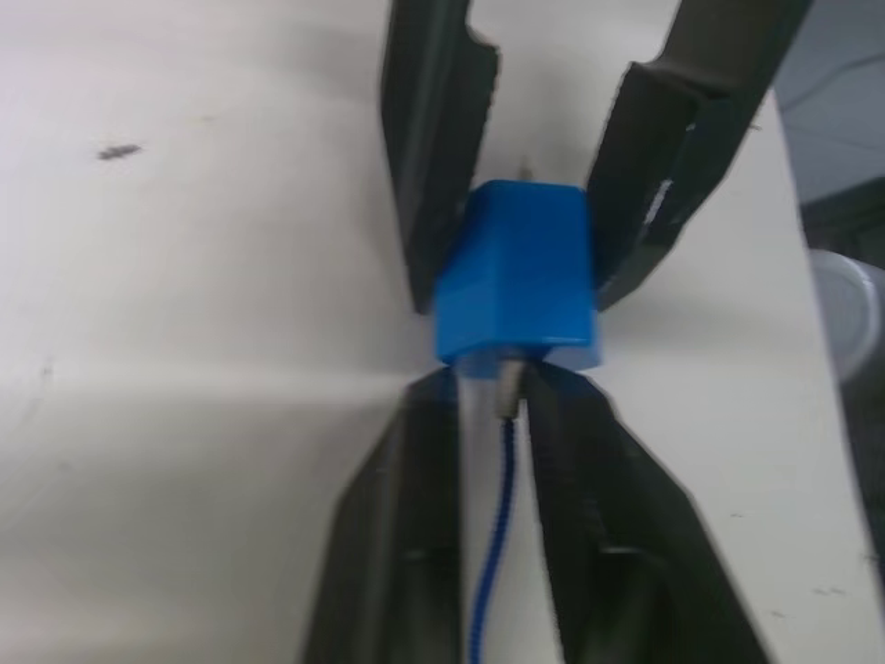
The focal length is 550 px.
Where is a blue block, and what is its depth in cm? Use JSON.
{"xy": [515, 289], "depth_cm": 8.5}
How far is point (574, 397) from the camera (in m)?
0.080
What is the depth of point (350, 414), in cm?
9.8
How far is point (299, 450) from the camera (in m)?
0.093
